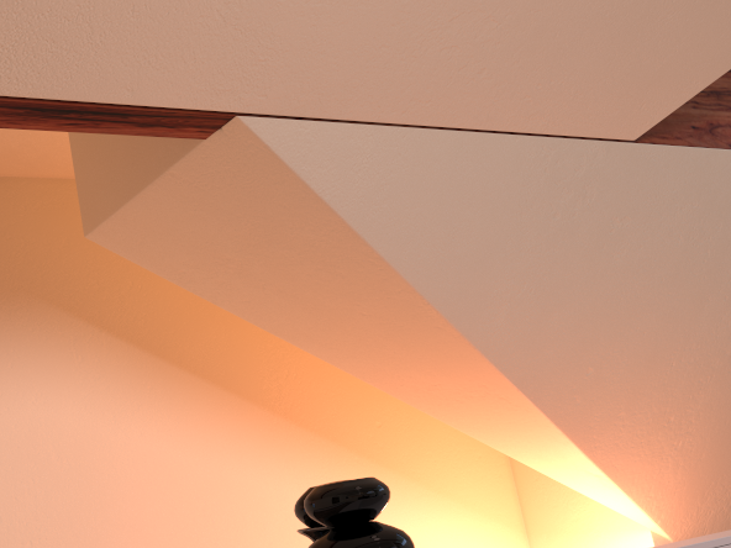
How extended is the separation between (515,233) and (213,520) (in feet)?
4.32

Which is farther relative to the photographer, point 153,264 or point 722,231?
point 722,231

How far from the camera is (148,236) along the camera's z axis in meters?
2.55

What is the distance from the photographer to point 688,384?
318cm

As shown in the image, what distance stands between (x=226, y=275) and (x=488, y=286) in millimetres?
621

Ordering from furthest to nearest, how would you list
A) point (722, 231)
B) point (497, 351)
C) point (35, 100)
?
point (722, 231), point (497, 351), point (35, 100)

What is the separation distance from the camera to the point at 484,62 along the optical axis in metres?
2.24

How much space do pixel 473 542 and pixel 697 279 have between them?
1.26 metres

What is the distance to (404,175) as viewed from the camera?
231 centimetres

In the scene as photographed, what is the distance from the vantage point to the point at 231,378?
3381 millimetres

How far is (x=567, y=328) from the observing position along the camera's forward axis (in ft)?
9.15

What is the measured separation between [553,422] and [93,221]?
1.30 metres

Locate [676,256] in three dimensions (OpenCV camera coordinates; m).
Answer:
(0.80, -0.04, 2.92)

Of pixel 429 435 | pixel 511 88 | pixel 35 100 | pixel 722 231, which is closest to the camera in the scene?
pixel 35 100

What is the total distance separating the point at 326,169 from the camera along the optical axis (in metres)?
2.19

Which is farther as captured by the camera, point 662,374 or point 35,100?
point 662,374

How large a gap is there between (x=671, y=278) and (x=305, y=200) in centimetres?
118

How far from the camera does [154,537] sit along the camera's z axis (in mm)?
3085

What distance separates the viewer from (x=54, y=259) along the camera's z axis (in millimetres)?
3166

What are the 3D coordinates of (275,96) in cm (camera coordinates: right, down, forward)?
(-17, -33, 204)

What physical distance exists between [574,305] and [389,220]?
2.20 feet

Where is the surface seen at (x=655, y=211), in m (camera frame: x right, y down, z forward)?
(0.72, -0.15, 2.81)

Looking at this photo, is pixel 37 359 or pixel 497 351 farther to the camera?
pixel 37 359
